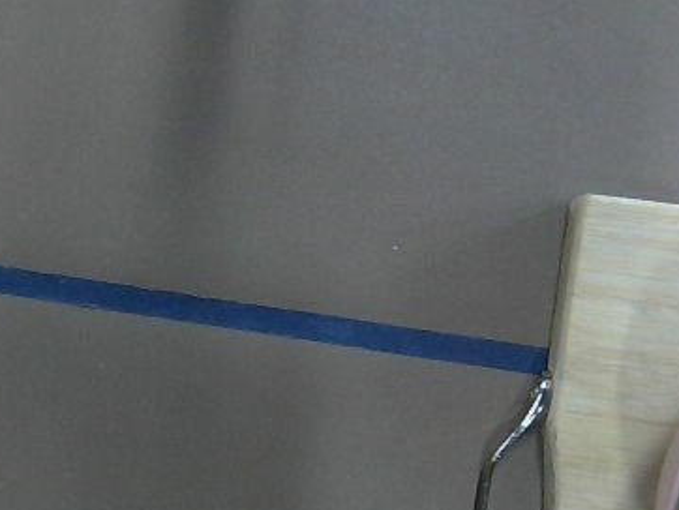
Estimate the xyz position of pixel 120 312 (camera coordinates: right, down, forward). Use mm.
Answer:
(-79, 21, 313)

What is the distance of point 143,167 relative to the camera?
1.030ft

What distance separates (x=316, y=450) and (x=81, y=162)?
0.442ft

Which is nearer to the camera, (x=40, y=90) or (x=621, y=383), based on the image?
(x=621, y=383)

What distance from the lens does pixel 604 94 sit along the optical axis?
1.019 feet

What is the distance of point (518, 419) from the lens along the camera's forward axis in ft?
1.006

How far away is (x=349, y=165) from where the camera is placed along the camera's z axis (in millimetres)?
312

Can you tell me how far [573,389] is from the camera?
29.5 cm

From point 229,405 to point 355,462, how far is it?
50mm

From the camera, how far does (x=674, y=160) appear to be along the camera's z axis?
1.016 ft

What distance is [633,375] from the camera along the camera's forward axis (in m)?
0.295

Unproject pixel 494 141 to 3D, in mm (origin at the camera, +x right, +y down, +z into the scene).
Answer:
(55, -41, 311)

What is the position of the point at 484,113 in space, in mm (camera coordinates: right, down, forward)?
(52, -51, 311)

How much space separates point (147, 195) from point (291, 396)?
0.293ft

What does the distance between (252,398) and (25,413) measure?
83 mm

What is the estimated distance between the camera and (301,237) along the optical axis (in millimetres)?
312

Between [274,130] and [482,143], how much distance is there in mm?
75

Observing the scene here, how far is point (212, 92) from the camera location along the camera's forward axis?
1.029 ft

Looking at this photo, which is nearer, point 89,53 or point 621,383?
point 621,383
